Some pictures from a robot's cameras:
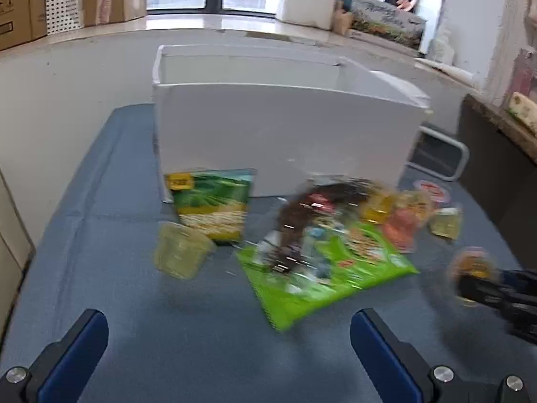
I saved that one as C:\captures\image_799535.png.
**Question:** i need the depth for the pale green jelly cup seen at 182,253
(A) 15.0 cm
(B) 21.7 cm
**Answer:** B

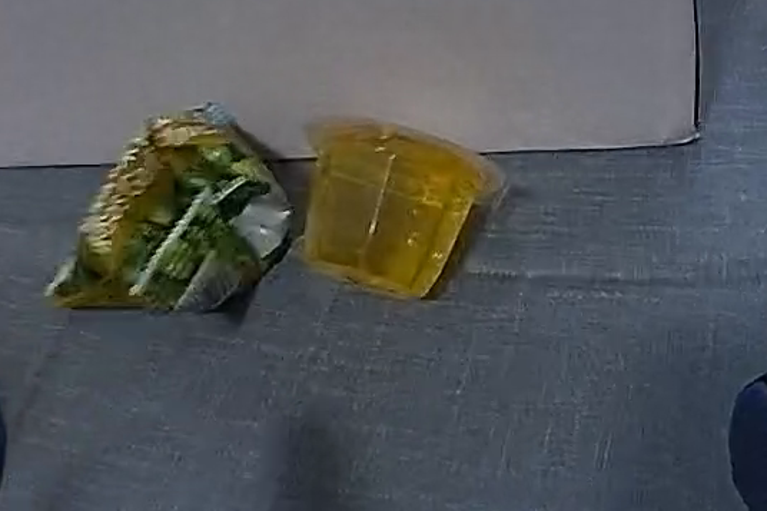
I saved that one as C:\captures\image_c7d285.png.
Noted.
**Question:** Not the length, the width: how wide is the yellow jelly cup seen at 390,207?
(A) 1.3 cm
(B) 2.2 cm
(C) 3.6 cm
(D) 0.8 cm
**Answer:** C

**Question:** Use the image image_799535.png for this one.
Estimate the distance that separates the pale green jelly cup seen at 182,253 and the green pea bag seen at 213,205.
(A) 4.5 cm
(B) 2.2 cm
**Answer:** A

